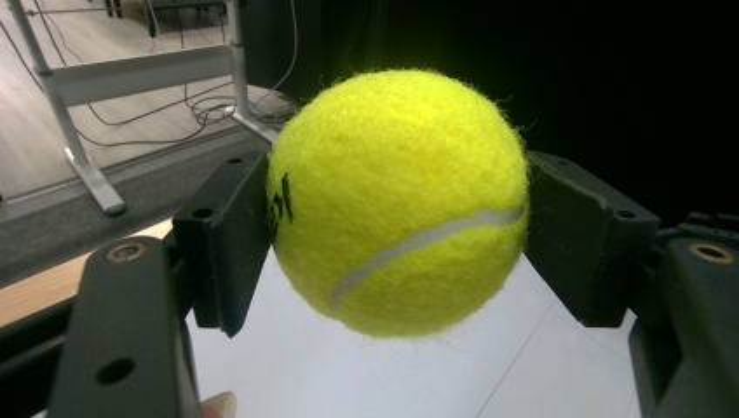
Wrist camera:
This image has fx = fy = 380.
(1) Estimate the tennis ball's real width, not how big it looks in the image.
Solution: about 6.4 centimeters
